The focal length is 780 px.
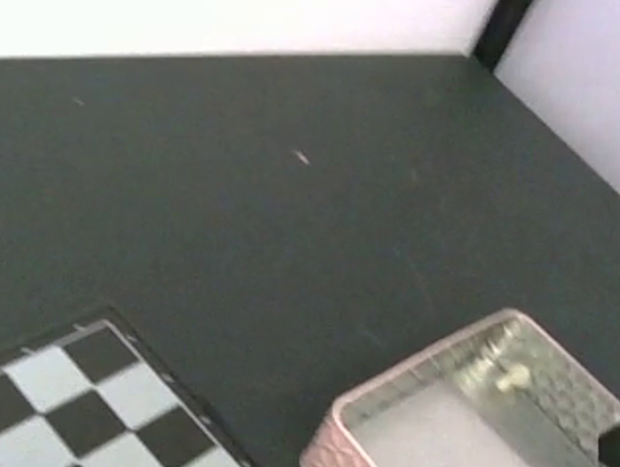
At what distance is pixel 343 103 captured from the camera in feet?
2.335

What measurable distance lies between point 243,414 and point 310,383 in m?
0.051

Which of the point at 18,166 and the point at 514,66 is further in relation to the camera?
the point at 514,66

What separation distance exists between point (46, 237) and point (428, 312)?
257 mm

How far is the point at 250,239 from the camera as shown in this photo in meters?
0.530

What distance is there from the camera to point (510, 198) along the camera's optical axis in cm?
68.1

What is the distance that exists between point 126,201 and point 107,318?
0.397ft

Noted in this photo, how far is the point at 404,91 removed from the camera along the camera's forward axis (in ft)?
2.524

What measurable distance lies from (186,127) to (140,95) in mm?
49

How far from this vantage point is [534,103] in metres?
0.892

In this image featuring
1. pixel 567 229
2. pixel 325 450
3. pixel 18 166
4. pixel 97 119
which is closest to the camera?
pixel 325 450

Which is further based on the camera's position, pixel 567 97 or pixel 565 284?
pixel 567 97

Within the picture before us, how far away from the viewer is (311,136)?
0.655m

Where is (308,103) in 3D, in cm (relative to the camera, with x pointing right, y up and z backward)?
(-0.3, 11.3, -69.3)

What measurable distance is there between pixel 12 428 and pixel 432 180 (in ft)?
1.375

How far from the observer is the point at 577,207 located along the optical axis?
2.315 ft

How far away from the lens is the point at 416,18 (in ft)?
2.768

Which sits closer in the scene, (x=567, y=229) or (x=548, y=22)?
(x=567, y=229)

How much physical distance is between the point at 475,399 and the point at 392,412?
0.205ft

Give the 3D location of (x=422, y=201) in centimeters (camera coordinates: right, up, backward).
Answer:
(9.0, 2.4, -63.2)

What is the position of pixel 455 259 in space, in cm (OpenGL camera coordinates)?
(10.9, -2.0, -58.9)

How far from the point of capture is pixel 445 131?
0.734 meters

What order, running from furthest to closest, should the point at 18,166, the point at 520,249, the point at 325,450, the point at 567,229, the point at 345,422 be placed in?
the point at 567,229 → the point at 520,249 → the point at 18,166 → the point at 345,422 → the point at 325,450
